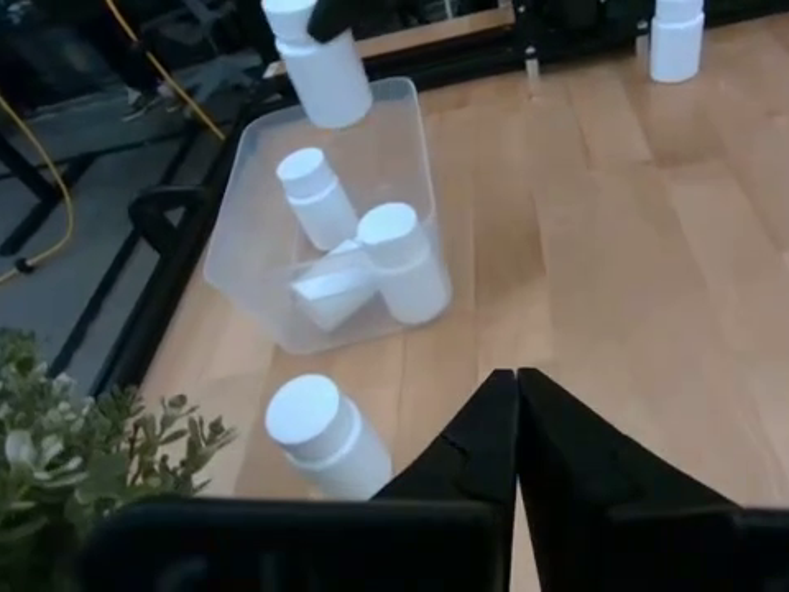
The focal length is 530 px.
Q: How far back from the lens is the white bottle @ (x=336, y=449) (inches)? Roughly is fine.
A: Around 10 in.
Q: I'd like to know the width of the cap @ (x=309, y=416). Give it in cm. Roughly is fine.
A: Roughly 4 cm.
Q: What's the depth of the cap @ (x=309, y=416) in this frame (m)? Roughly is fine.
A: Depth: 0.23 m.
